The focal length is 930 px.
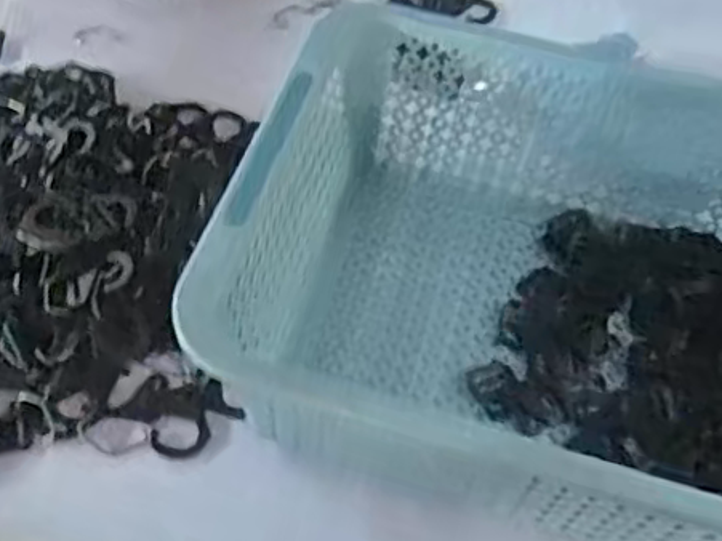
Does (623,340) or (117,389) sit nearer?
(117,389)

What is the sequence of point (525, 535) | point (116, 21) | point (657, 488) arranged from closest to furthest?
point (657, 488), point (525, 535), point (116, 21)

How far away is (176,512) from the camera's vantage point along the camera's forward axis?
49.9 cm

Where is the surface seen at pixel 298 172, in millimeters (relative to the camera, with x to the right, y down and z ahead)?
(-37, -58, 543)

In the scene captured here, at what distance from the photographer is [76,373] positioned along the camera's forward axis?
53.8 centimetres

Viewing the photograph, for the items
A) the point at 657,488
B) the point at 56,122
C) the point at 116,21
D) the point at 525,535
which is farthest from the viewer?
the point at 116,21

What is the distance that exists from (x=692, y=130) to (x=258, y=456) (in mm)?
339

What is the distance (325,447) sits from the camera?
51.6 cm

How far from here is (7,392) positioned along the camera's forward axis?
52.6 cm

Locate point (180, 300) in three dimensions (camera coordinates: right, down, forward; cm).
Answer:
(-8.6, 1.4, 43.4)

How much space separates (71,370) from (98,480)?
7.1 cm

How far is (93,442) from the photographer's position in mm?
520

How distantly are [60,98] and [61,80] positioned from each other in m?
0.02

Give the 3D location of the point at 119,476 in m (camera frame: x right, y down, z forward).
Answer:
(-0.136, 0.116, 0.510)

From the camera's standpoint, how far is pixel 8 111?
0.66 m

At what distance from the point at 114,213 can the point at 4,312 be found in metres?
0.10

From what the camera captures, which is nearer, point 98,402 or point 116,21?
point 98,402

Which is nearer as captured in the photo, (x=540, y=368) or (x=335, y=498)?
(x=335, y=498)

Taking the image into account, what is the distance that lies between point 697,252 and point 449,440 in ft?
1.00

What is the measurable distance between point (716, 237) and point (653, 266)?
1.87 inches

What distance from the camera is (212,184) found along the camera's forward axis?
63.4 cm

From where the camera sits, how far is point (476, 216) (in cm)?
64.3

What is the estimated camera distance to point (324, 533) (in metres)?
0.50
